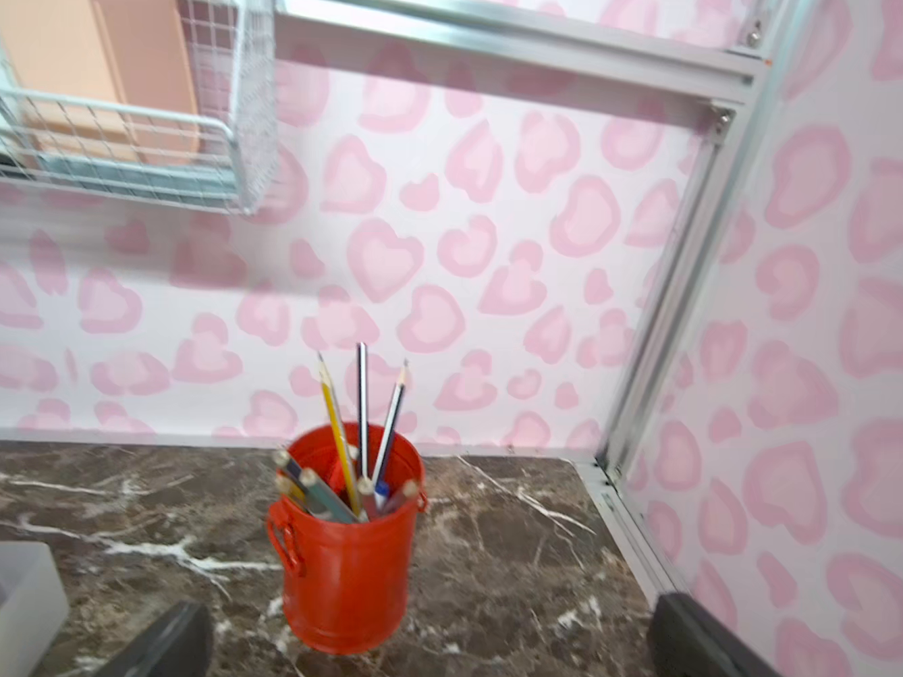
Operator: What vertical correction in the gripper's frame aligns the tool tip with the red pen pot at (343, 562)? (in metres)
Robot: 0.127 metres down
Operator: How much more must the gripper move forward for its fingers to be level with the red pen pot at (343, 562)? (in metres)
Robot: 0.129 metres
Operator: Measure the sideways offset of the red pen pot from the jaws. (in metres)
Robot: 0.048 metres to the left
